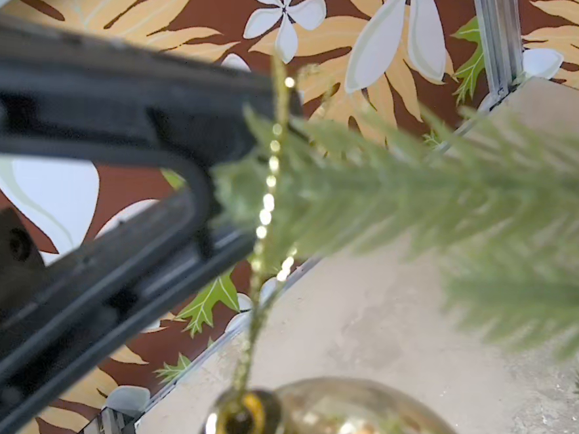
**Question:** The point at (466, 58) is how far from the camera? In cm, please. Just the number.
**Answer:** 63.3

**Question:** What's the range from the camera to the point at (368, 92)? In cm, please. Just the number.
**Answer:** 58.6

**Question:** Give me the direct distance from the point at (466, 58) to the point at (244, 19). In cm, please. Just the number.
**Answer:** 33.6

**Question:** Is the camera more than 90 centimetres away from the point at (244, 19)?
**Answer:** No

**Question:** More than 30 centimetres between the camera and the point at (476, 67)?
**Answer:** Yes

**Question:** If I'm looking through this camera, how far away is the point at (202, 20)? In cm, please. Just the number.
**Answer:** 46.4

**Question:** The point at (433, 63) vs the point at (404, 348), which is nearer the lens?
**Answer:** point at (404, 348)

